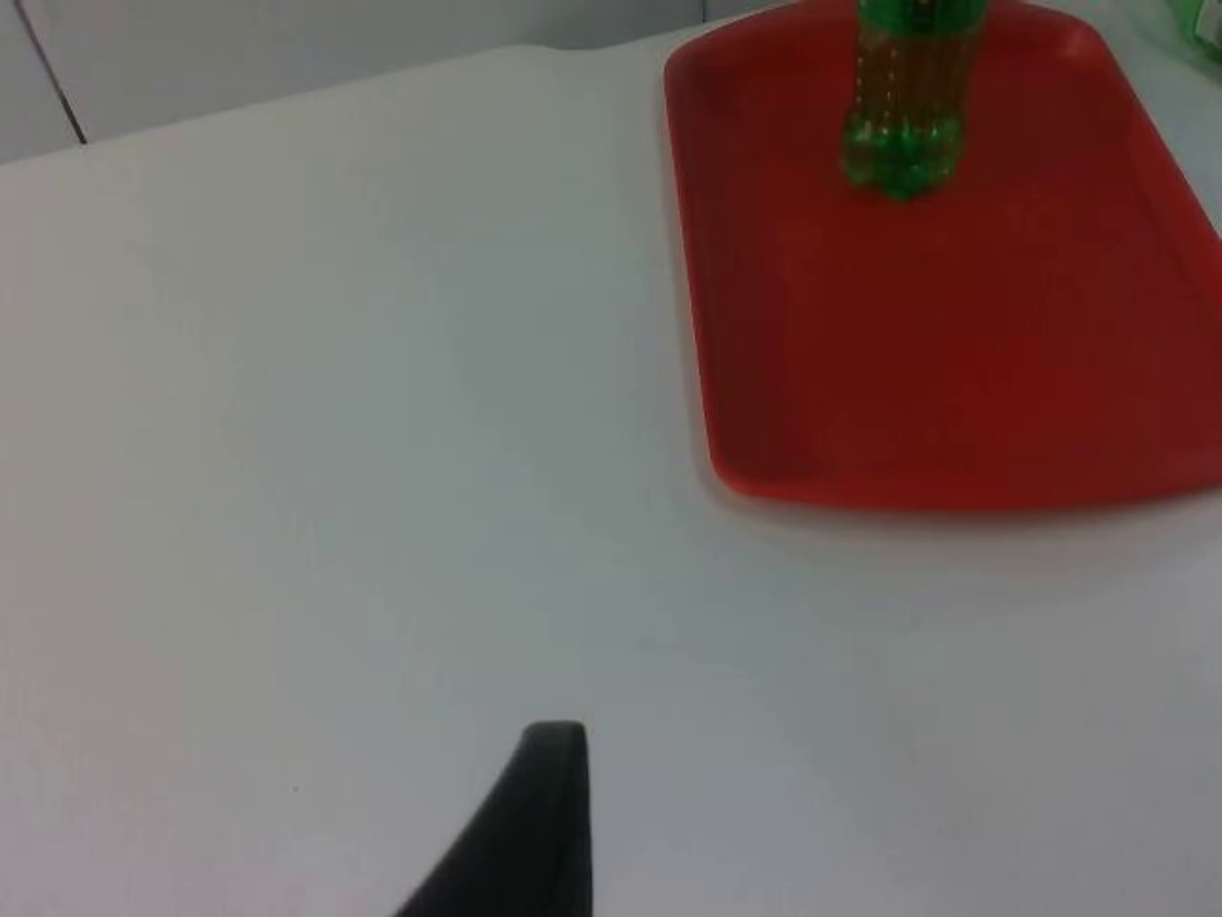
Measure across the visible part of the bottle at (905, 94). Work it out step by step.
True size ≈ 5.3 cm
Edges: (855, 89), (964, 101)
Size in the image = √((964 - 855)² + (101 - 89)²) = 110 px
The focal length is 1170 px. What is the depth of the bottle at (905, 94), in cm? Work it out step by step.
Depth = focal length × true size / size in the image = 1170 × 5.3 / 110 = 56.4 cm
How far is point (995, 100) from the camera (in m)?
0.669
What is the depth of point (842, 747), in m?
0.422
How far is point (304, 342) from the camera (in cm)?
57.5
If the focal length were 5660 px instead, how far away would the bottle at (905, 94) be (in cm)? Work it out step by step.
Depth = focal length × true size / size in the image = 5660 × 5.3 / 110 = 272.7 cm
